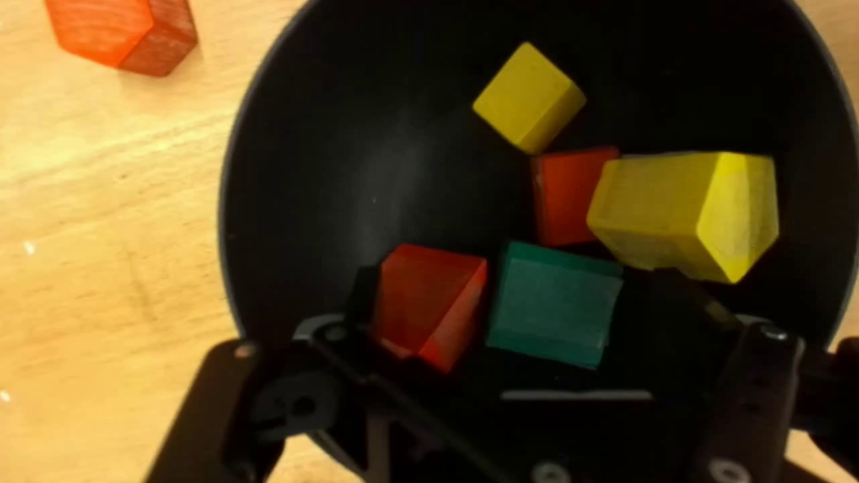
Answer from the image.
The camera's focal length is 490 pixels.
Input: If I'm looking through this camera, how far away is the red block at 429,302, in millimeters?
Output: 162 mm
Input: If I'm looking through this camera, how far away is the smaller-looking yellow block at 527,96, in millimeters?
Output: 167 mm
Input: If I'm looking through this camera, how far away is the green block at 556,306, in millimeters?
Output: 172 mm
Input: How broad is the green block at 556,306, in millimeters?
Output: 41 mm
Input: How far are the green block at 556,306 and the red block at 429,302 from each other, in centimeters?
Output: 5 cm
